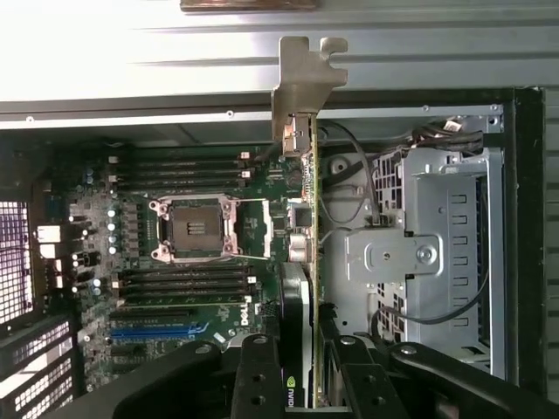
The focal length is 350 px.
depth of the gpu at <299, 292>: 13.5 cm
depth of the green motherboard at <188, 263>: 38.8 cm
depth of the bare CPU socket at <194, 230>: 38.7 cm
depth of the surface at <120, 291>: 37.3 cm
depth of the surface at <281, 316>: 13.3 cm
depth of the surface at <392, 76>: 40.9 cm
more distant of the surface at <349, 73> / the surface at <300, 98>: The surface at <349, 73>
